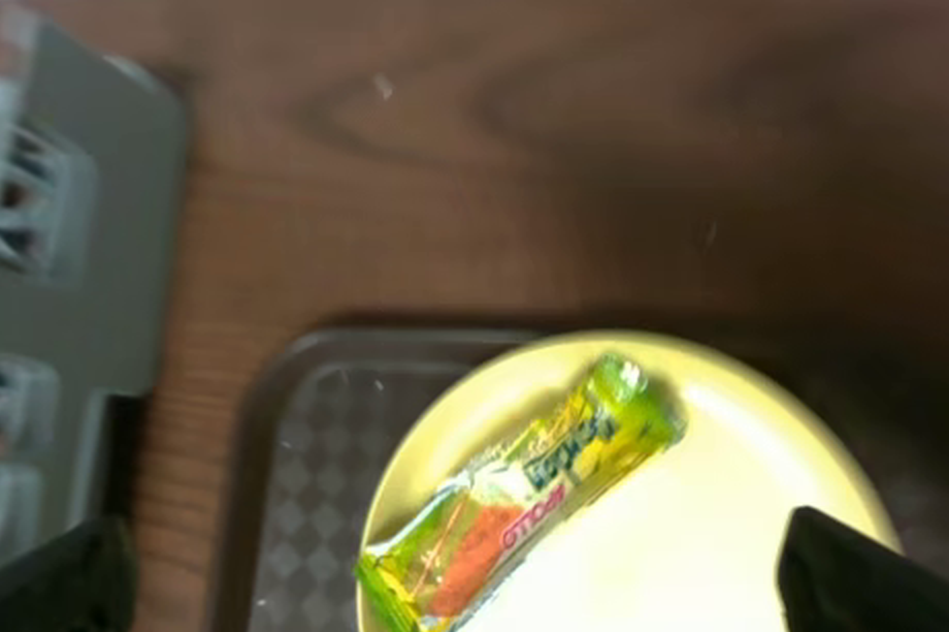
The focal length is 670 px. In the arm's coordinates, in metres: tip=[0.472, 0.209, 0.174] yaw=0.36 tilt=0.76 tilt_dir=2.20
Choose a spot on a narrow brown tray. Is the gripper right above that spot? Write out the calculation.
Narrow brown tray: at (355, 381)
Where the gripper would land: (553, 547)
Error right in the image ~ -0.086 m
Error up in the image ~ 0.069 m
Image right, in the arm's axes = (cos(yaw), sin(yaw)) = (cos(0.36), sin(0.36)) = (0.936, 0.352)
Image up, in the arm's axes = (-sin(yaw), cos(yaw)) = (-0.352, 0.936)
Move = error right * image right + error up * image up = -0.086 * (0.936, 0.352) + 0.069 * (-0.352, 0.936) = (-0.105, 0.034) m
Goal = tip + move = (0.472, 0.209) + (-0.105, 0.034) = (0.367, 0.243) m
Distance to move = sqrt((-0.105)**2 + 0.034**2) = 0.110 m
Lined up (within 0.02 m)? 0.110 >= 0.02, so no
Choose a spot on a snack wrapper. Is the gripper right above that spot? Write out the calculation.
Snack wrapper: at (434, 573)
Where the gripper would land: (553, 547)
Error right in the image ~ -0.046 m
Error up in the image ~ -0.011 m
Image right, in the arm's axes = (cos(yaw), sin(yaw)) = (cos(0.36), sin(0.36)) = (0.936, 0.352)
Image up, in the arm's axes = (-sin(yaw), cos(yaw)) = (-0.352, 0.936)
Move = error right * image right + error up * image up = -0.046 * (0.936, 0.352) + (-0.011) * (-0.352, 0.936) = (-0.039, -0.026) m
Goal = tip + move = (0.472, 0.209) + (-0.039, -0.026) = (0.433, 0.183) m
Distance to move = sqrt((-0.039)**2 + (-0.026)**2) = 0.047 m
Lined up (within 0.02 m)? 0.047 >= 0.02, so no
